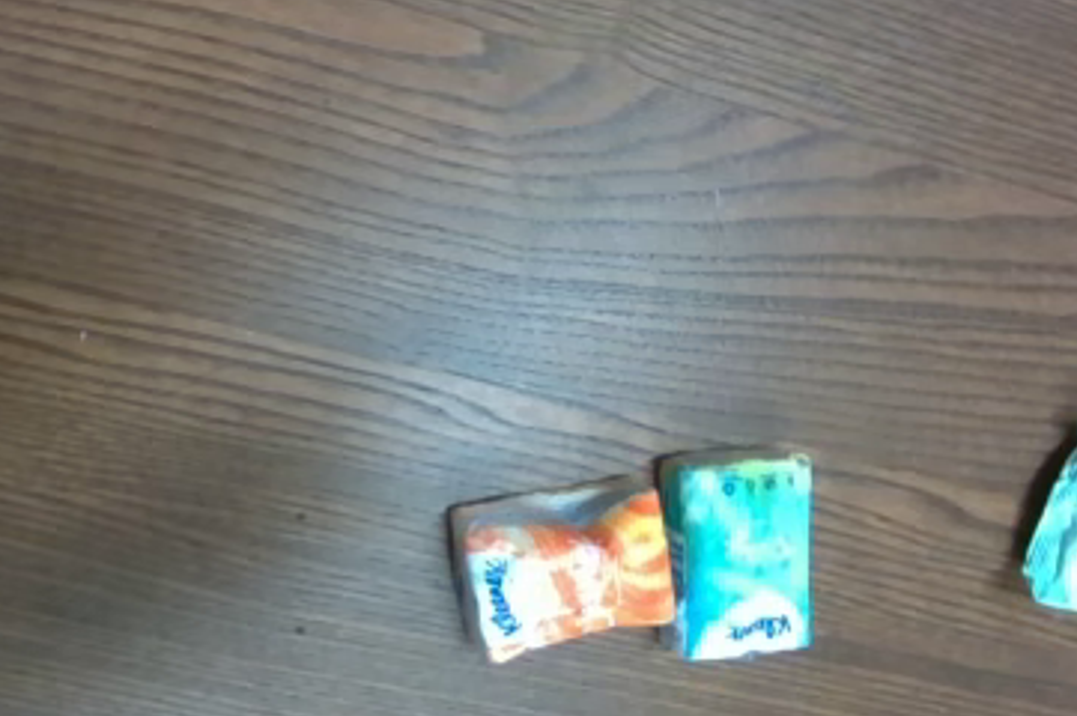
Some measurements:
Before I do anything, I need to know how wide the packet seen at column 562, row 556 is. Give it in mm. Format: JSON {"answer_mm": 74}
